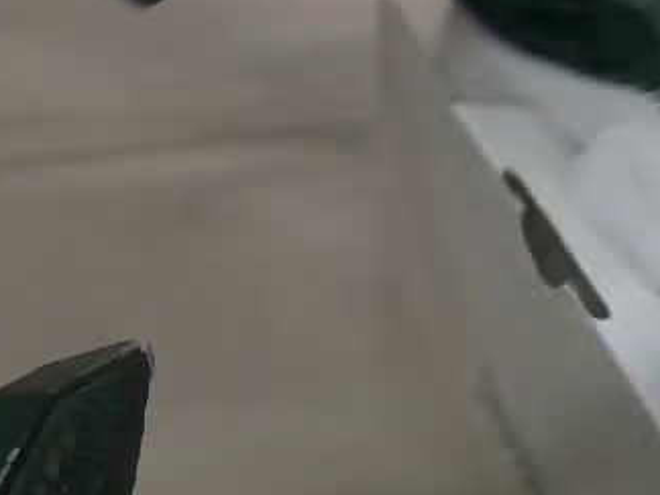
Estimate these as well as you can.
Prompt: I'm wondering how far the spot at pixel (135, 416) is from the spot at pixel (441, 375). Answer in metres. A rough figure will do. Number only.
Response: 0.11

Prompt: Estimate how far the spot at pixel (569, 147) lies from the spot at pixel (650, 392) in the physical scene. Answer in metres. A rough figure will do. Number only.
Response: 0.05

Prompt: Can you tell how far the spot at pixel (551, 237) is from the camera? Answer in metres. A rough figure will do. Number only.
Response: 0.13

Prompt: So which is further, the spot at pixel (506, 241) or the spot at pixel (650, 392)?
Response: spot at pixel (506, 241)

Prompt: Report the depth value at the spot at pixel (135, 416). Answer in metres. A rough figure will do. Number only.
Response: 0.09

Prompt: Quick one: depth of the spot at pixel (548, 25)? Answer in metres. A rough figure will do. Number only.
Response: 0.15

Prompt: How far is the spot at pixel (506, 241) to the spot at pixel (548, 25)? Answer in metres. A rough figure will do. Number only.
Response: 0.04

